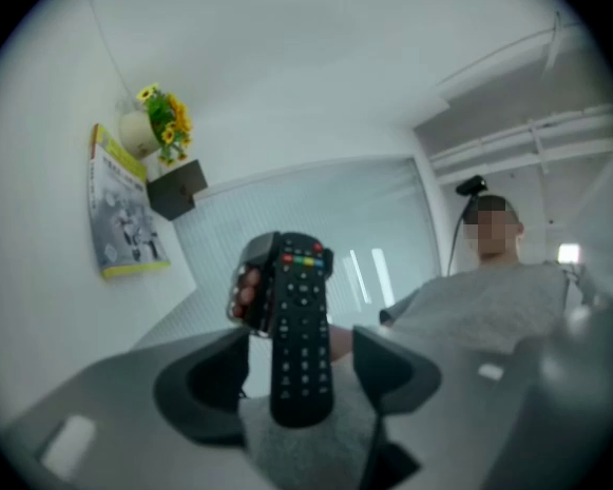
I'd like to know which is nearer the camera: the surface at (x=204, y=257) or the surface at (x=259, y=117). Tell me briefly.
Should be the surface at (x=204, y=257).

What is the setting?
It is an indoor room with pale walls and a large translucent panel.

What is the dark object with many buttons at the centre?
It is a black remote control.

how far is the surface at (x=259, y=117) from the surface at (x=285, y=359) in real life
Measure in inches. Tell me briefly.
Somewhere around 33.4 inches.

In three-dimensional space, how far apart are the surface at (x=371, y=339) and the black remote control at (x=302, y=338), in inches? Tell me briefly.
Approximately 1.9 inches.

How far away does the black remote control at (x=302, y=338) sit from the point where this was shot, in inches? Tell me briefly.
3.8 inches.

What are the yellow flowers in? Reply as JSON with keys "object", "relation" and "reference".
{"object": "yellow flowers", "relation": "in", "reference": "pale vase"}

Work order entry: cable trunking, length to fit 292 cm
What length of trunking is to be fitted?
The work order says to fit 292 cm of cable trunking.

